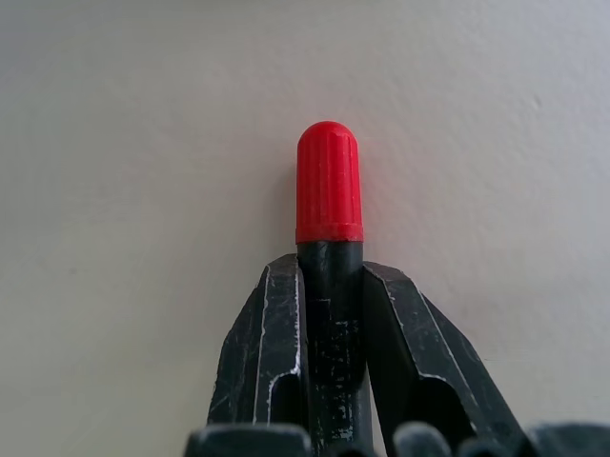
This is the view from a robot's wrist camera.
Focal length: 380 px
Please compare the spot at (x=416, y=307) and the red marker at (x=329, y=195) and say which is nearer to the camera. The spot at (x=416, y=307).
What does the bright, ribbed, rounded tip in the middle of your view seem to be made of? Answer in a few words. Red plastic
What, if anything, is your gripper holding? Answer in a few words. A black pen or marker with a red end
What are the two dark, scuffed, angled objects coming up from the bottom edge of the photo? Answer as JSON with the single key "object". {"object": "gripper fingers"}
